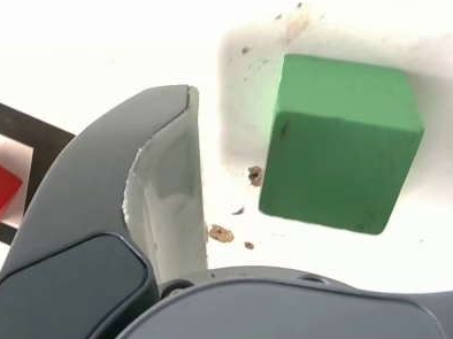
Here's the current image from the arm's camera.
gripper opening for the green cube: 1.6 inches.
